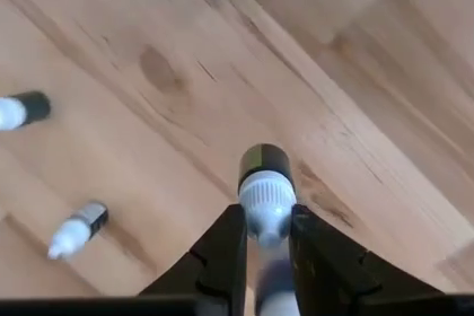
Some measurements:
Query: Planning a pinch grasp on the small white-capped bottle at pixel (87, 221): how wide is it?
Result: The true width of the small white-capped bottle at pixel (87, 221) is 0.018 m.
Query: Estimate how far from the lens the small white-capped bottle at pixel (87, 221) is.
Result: The range from the camera to the small white-capped bottle at pixel (87, 221) is 0.226 m.
